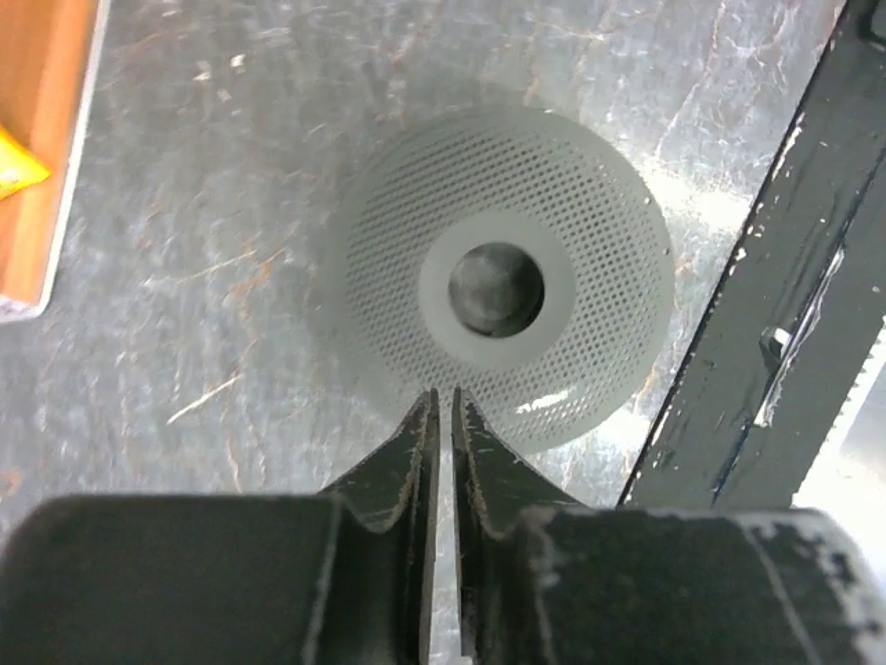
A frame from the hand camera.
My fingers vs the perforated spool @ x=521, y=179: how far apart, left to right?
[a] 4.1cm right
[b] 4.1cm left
[a] 4.1cm right
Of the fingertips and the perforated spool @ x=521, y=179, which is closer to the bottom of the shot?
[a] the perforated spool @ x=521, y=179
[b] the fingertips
[b] the fingertips
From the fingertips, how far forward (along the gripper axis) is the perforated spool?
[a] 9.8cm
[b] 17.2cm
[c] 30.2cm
[b] 17.2cm
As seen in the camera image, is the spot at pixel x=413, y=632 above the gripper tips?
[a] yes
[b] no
[b] no
